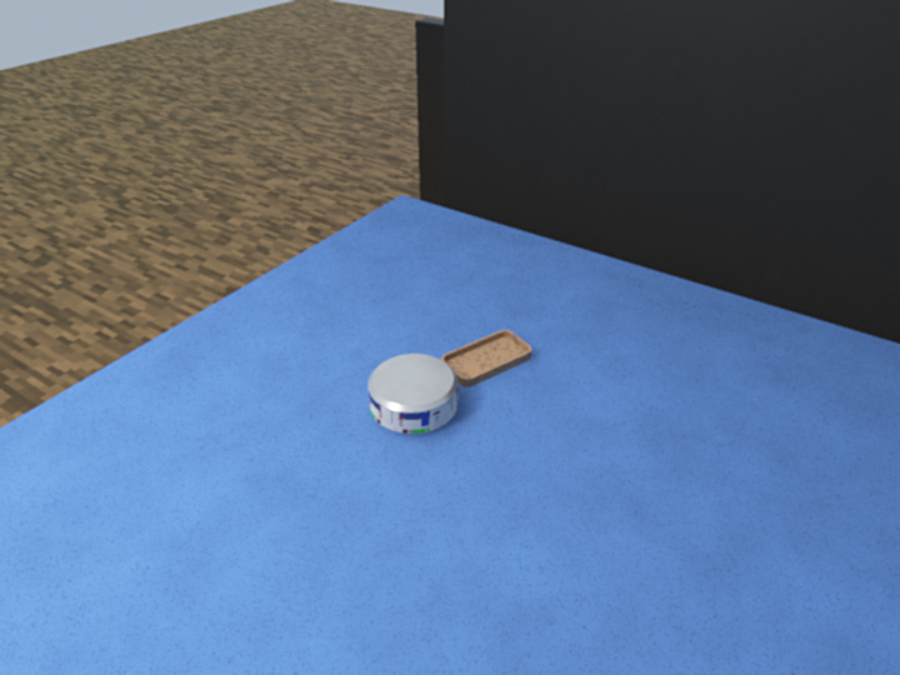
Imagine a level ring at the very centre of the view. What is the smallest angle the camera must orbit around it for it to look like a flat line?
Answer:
roughly 36 degrees
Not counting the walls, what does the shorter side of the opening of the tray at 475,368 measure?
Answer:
roughly 1.7 inches
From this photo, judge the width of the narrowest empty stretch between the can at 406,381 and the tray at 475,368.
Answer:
roughly 0.5 inches
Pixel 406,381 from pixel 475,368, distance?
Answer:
roughly 3.8 inches
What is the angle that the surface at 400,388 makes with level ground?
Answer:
roughly 0 degrees
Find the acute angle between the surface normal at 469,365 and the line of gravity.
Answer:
roughly 0 degrees
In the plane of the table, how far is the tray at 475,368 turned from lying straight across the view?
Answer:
roughly 35 degrees
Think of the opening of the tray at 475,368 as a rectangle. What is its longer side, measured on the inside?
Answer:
roughly 3.4 inches
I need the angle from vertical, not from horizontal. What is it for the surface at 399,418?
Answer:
roughly 0 degrees
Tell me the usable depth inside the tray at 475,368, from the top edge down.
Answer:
roughly 0.3 inches
